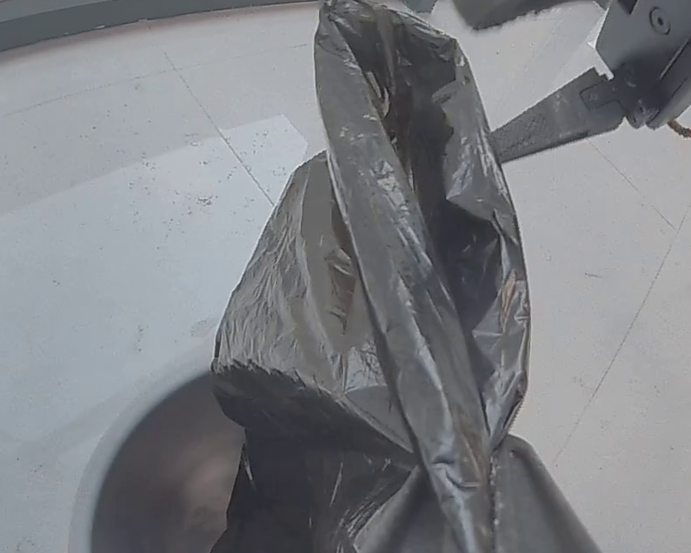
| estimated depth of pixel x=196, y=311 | 54.2 cm |
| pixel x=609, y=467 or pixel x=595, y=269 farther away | Pixel x=595, y=269 |
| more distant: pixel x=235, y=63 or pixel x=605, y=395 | Pixel x=235, y=63 |
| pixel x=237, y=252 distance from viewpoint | 59.8 cm |
